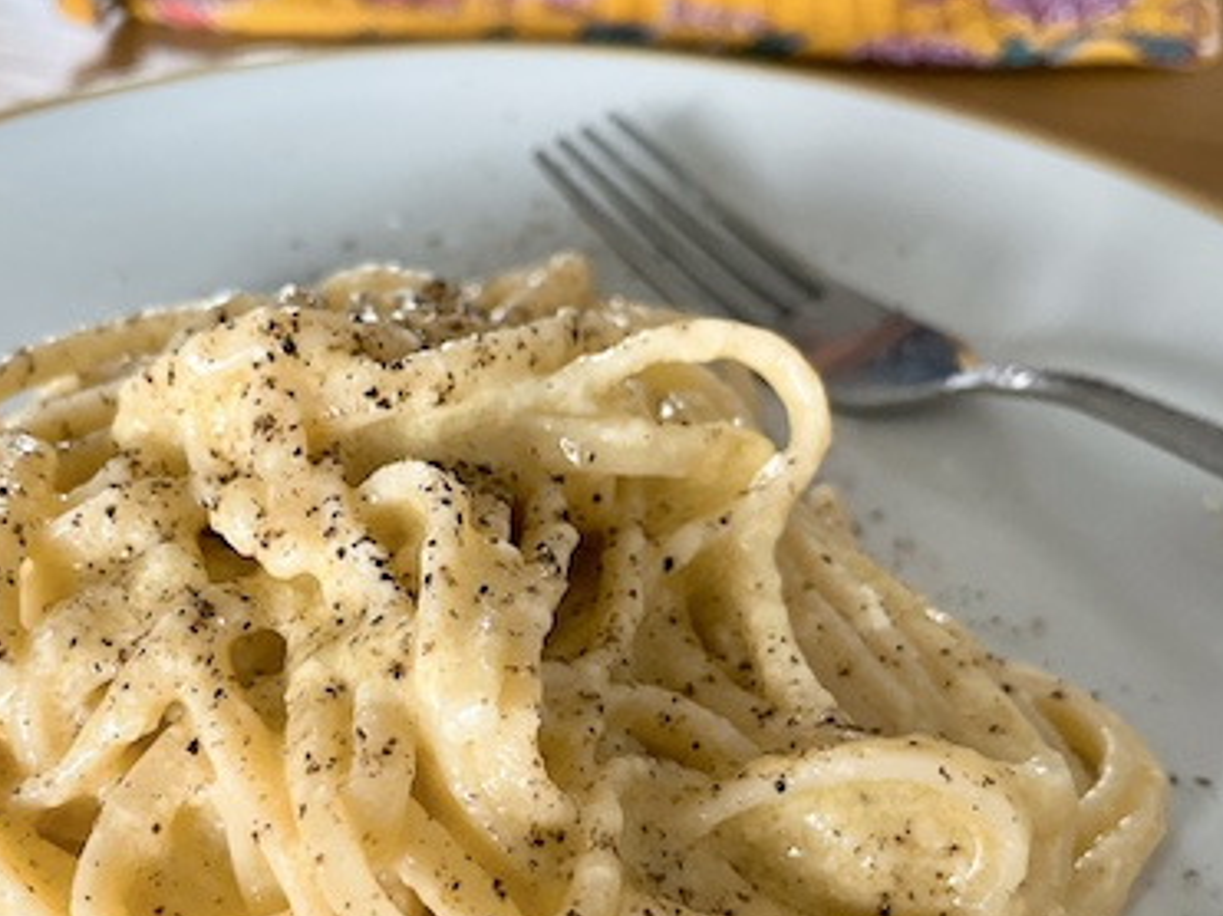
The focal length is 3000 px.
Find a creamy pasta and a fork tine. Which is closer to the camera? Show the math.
Creamy pasta: at (410, 762), depth ≈ 30.0 cm
Fork tine: at (674, 222), depth ≈ 38.1 cm
Comparison: 30.0 < 38.1
Answer: creamy pasta
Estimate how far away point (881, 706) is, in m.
0.32
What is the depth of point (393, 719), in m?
0.30
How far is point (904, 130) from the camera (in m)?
0.39
